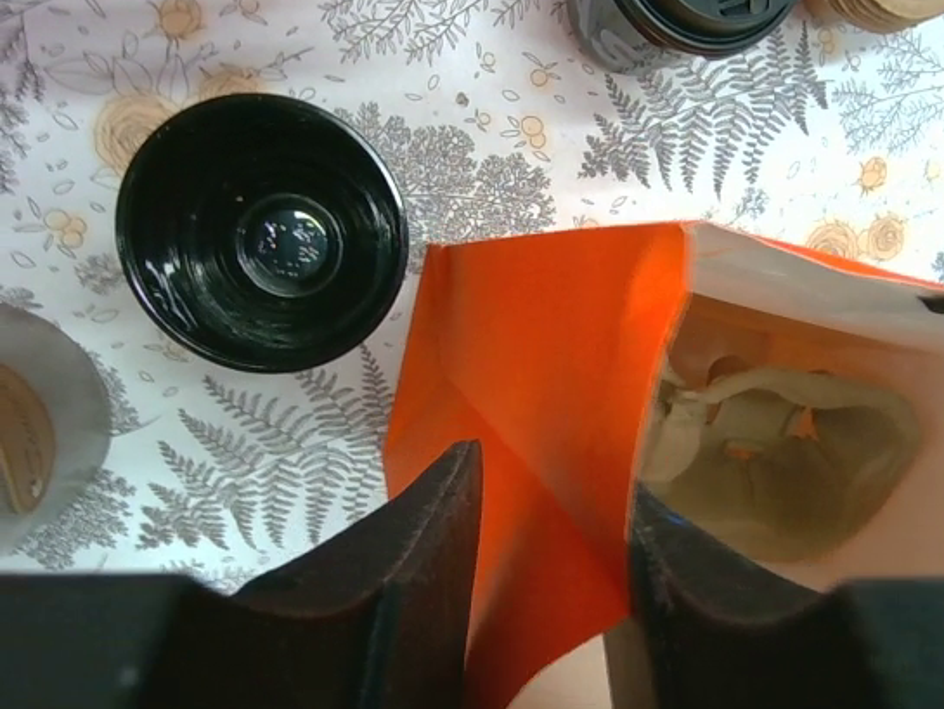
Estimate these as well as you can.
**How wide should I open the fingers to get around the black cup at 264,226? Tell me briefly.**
About 8.7cm across.

